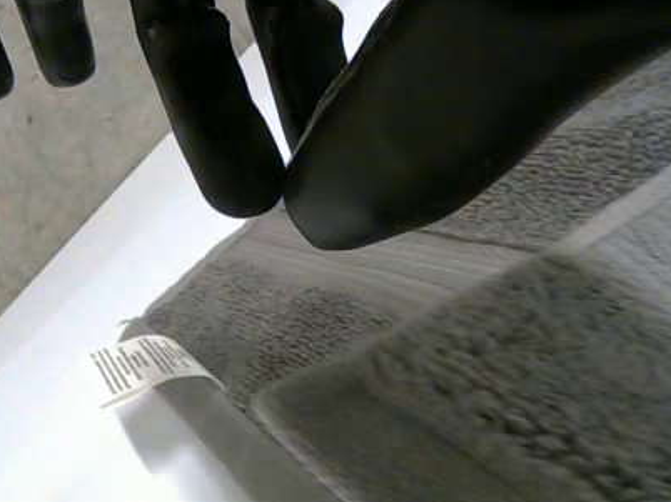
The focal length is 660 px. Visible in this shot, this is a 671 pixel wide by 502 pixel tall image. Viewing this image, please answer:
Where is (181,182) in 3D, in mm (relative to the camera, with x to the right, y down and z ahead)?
(-121, -54, 504)

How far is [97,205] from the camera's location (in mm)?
602

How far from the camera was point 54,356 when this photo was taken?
402mm

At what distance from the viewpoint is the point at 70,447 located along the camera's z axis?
1.004 feet

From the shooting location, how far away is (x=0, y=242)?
559mm

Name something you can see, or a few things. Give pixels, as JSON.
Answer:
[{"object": "white label", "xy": [144, 362]}, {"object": "towel", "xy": [526, 412]}]

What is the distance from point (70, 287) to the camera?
49.3 cm

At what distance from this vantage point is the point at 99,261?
492 mm

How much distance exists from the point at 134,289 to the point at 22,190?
236 millimetres

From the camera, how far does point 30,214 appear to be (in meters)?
0.571

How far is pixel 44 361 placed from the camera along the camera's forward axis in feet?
1.331

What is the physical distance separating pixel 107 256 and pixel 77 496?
24.8 centimetres

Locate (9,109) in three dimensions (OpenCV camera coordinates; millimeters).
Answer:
(-287, -126, 550)

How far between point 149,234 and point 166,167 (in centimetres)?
10.9
